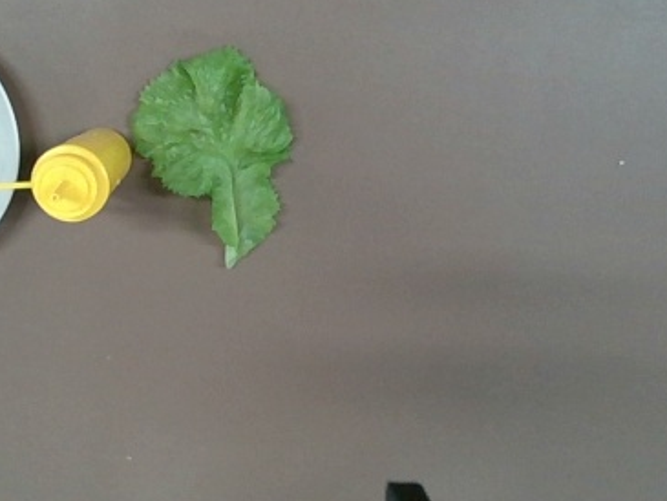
Q: Does the green lettuce leaf span more than 30 cm in width? Yes or no?
A: no
Q: To bring the yellow bottle to the green lettuce leaf, should the robot move it toward the left or the right side of the image?
A: right
